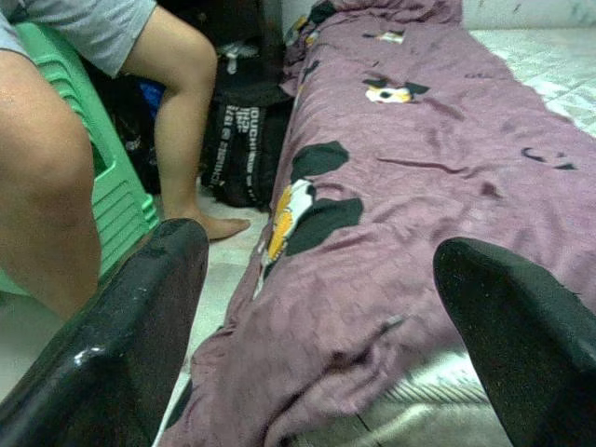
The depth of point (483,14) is 130.5 cm.
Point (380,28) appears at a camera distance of 117.7 cm.
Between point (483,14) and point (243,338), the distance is 143.8 cm.
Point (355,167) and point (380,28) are 88.2 cm apart.
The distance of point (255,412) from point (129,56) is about 70.7 cm.
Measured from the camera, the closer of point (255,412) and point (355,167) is point (255,412).
